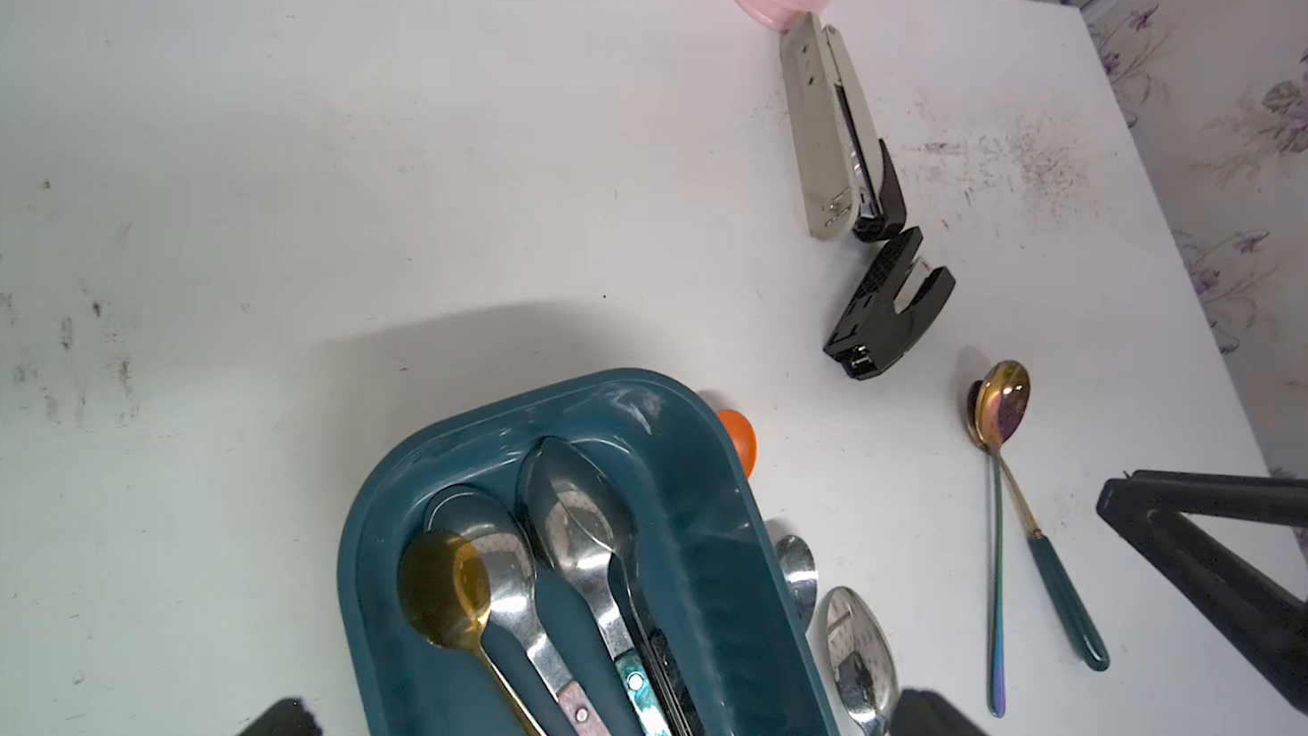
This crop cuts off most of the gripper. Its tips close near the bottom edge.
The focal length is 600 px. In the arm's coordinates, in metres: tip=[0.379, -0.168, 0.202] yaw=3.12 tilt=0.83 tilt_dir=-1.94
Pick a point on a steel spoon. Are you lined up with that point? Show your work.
Steel spoon: at (990, 427)
Spot straight below the gripper: (467, 636)
Gap right in the image ~ 0.340 m
Gap up in the image ~ 0.113 m
Image right, in the arm's axes = (cos(yaw), sin(yaw)) = (cos(3.12), sin(3.12)) = (-1.000, 0.022)
Image up, in the arm's axes = (-sin(yaw), cos(yaw)) = (-0.022, -1.000)
Move = gap right * image right + gap up * image up = 0.340 * (-1.000, 0.022) + 0.113 * (-0.022, -1.000) = (-0.342, -0.106) m
New position = tip + move = (0.379, -0.168) + (-0.342, -0.106) = (0.037, -0.274) m
Distance to move = sqrt((-0.342)**2 + (-0.106)**2) = 0.358 m
Lined up (within 0.02 m)? 0.358 >= 0.02, so no
